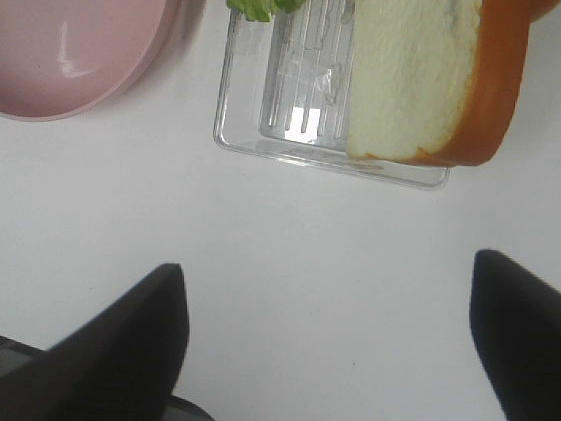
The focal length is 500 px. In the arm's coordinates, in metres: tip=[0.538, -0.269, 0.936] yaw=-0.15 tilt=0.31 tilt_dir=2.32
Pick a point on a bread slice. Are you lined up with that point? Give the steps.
Bread slice: pixel (443, 15)
Going straight down, the gripper lands at: (389, 159)
Gap right in the image ≈ 0.027 m
Gap up in the image ≈ 0.075 m
Image right, in the arm's axes = (cos(yaw), sin(yaw)) = (cos(-0.15), sin(-0.15)) = (0.989, -0.149)
Image up, in the arm's axes = (-sin(yaw), cos(yaw)) = (0.149, 0.989)
Move = gap right × image right + gap up × image up = 0.027 × (0.989, -0.149) + 0.075 × (0.149, 0.989) = (0.038, 0.070) m
Goal = tip + move = (0.538, -0.269) + (0.038, 0.070) = (0.576, -0.199) m
Distance to move = √(0.038² + 0.070²) = 0.080 m
Lined up (within 0.02 m)? 0.080 ≥ 0.02, so no
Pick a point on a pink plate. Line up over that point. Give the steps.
Pink plate: pixel (87, 6)
Going straight down, the gripper lands at: (389, 159)
Gap right in the image ≈ -0.212 m
Gap up in the image ≈ 0.095 m
Image right, in the arm's axes = (cos(yaw), sin(yaw)) = (cos(-0.15), sin(-0.15)) = (0.989, -0.149)
Image up, in the arm's axes = (-sin(yaw), cos(yaw)) = (0.149, 0.989)
Move = gap right × image right + gap up × image up = -0.212 × (0.989, -0.149) + 0.095 × (0.149, 0.989) = (-0.196, 0.126) m
Goal = tip + move = (0.538, -0.269) + (-0.196, 0.126) = (0.342, -0.143) m
Distance to move = √((-0.196)² + 0.126²) = 0.233 m
Already lined up (within 0.02 m)? 0.233 ≥ 0.02, so no
